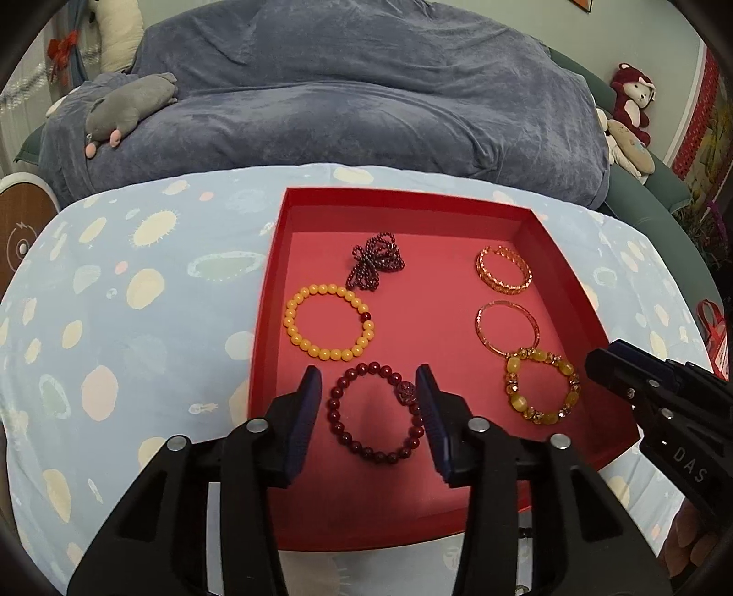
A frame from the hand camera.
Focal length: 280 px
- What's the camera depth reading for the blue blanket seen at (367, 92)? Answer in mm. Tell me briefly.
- The camera is 726 mm from the blue blanket seen at (367, 92).
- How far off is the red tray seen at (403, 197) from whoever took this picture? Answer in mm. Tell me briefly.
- About 231 mm from the camera.
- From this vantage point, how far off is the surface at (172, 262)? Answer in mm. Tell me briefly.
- The camera is 217 mm from the surface at (172, 262).
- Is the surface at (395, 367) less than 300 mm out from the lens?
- yes
